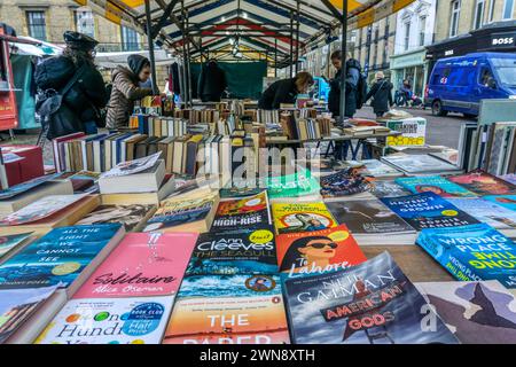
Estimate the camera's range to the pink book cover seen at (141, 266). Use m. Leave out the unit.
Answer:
0.611
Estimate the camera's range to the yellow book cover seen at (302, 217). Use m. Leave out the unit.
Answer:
0.775
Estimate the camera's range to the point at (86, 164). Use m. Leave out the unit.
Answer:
1.133
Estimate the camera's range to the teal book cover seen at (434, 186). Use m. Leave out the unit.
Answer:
0.942
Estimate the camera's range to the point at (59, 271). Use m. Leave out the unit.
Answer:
0.572
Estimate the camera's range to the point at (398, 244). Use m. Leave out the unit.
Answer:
0.712
